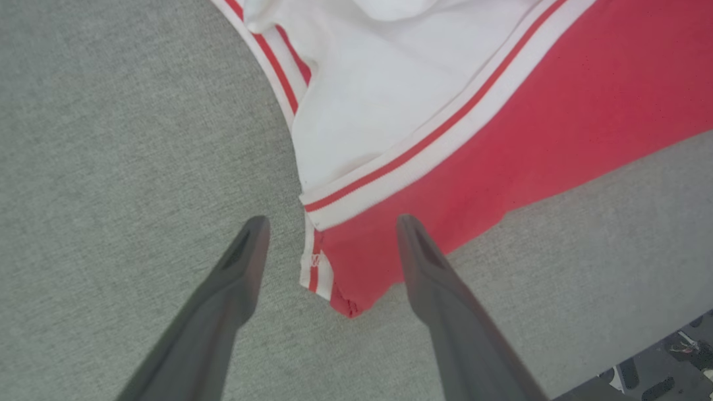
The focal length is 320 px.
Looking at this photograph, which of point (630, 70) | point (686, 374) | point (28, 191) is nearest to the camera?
point (28, 191)

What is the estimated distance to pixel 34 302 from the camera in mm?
147

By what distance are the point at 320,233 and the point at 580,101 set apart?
0.485 ft

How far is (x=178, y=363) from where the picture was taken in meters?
0.060

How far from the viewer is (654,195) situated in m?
0.187

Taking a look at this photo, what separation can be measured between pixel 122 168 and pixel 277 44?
0.308 ft

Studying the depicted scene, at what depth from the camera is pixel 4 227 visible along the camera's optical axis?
0.471ft

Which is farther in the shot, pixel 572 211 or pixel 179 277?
pixel 572 211

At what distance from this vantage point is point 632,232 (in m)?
0.188

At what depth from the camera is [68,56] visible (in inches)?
5.62

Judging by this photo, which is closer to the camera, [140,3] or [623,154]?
[140,3]

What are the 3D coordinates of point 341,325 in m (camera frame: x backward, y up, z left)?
(-0.168, -0.065, 0.007)

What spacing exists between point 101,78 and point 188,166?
0.190 ft

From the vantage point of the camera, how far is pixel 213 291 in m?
0.075

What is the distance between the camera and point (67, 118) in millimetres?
144

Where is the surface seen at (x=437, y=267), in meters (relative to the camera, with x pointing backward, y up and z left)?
(-0.085, -0.017, -0.021)

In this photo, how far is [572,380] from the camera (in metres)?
0.202

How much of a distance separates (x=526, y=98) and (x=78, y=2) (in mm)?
221

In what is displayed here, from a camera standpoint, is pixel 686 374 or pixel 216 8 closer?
pixel 216 8

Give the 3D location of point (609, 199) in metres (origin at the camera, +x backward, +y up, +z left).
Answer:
(-0.182, 0.001, -0.143)

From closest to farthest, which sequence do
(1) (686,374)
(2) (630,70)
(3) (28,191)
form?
(3) (28,191) < (2) (630,70) < (1) (686,374)

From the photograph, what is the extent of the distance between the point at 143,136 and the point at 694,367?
0.782 m
